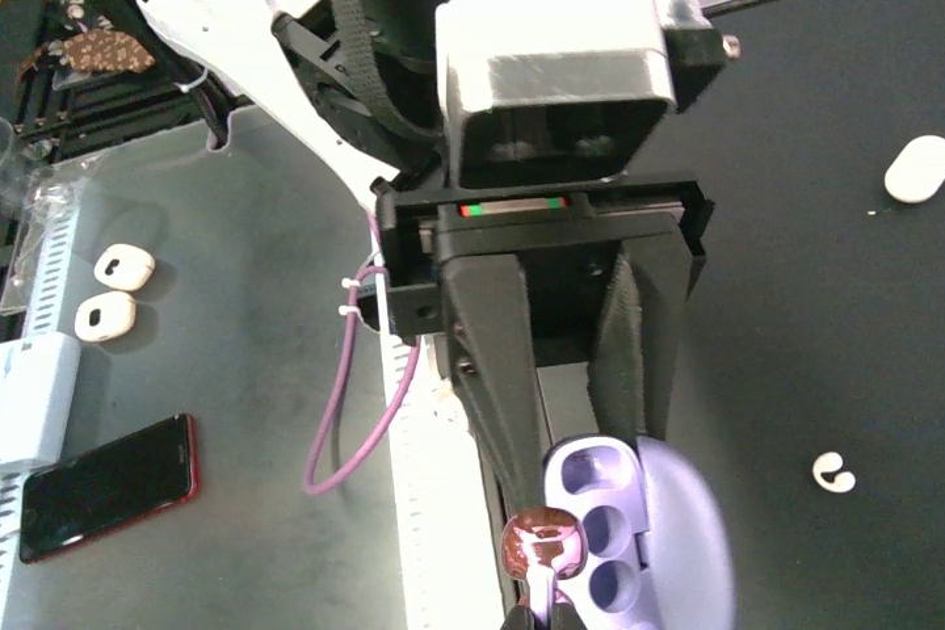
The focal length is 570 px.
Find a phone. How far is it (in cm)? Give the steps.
Location: (130, 478)
Edge pixels: (21, 523), (195, 451)
Span in pixels = sqrt((195 - 21)^2 + (523 - 451)^2) = 188 px
Actual span: about 16.0 cm
Depth = focal length * actual span / span in pixels = 570 * 16.0 / 188 = 48.5 cm
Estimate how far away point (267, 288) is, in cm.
54.4
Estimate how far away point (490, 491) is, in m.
0.43
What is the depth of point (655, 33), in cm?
10.7
